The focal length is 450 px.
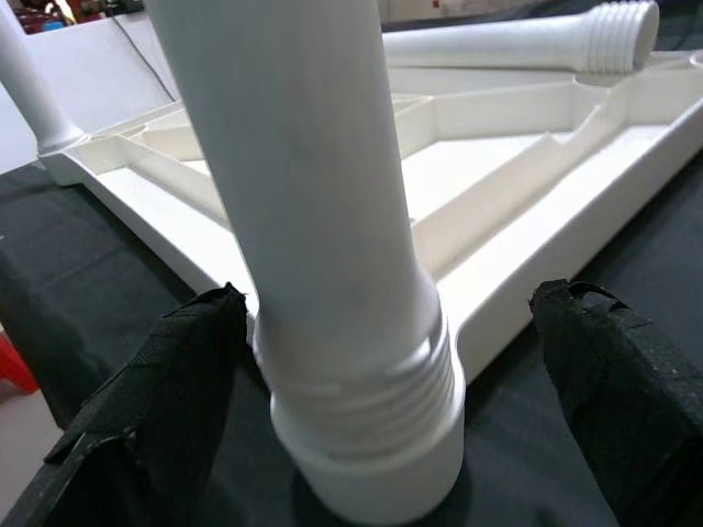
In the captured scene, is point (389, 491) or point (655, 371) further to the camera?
point (389, 491)

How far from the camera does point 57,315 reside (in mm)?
259

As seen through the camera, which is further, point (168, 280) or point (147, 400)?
point (168, 280)

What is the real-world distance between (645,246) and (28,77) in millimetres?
529

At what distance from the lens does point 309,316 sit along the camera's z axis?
0.087 meters

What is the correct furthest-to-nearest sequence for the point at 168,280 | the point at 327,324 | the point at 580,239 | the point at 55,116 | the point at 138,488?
the point at 55,116 → the point at 168,280 → the point at 580,239 → the point at 327,324 → the point at 138,488

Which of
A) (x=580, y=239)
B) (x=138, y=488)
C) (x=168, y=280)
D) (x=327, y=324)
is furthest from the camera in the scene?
(x=168, y=280)

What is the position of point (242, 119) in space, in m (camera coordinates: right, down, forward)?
(-0.016, -0.021, 0.066)

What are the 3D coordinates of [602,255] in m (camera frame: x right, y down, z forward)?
(0.105, -0.002, 0.186)

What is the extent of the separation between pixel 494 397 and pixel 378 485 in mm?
55

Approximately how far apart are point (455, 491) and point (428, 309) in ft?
0.196

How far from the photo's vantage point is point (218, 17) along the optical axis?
5.9 centimetres

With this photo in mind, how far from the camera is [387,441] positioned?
0.098 m

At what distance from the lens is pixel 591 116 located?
0.775ft

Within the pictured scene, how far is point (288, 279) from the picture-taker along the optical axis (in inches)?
3.27

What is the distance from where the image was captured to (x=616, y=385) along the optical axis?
0.071 meters

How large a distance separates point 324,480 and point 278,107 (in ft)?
0.279

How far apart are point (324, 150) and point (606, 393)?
6.1cm

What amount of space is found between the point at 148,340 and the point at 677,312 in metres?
0.168

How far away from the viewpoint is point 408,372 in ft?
0.300

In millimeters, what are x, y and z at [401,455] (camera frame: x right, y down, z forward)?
(11, 44, 100)

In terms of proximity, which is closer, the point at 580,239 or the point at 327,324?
the point at 327,324

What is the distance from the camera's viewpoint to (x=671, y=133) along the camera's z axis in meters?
0.196
